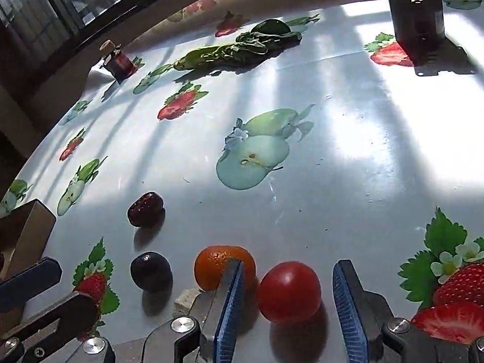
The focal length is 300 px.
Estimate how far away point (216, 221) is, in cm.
20.1
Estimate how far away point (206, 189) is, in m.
0.23
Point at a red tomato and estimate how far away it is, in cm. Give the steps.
Position in the image: (290, 289)
Opposite edges: (257, 292), (320, 292)
Size in the image = 320 − 257 = 63 px
True size ≈ 2.8 cm
Depth = focal length × true size ÷ size in the image = 300 × 2.8 ÷ 63 = 13.3 cm
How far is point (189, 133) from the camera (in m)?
0.29
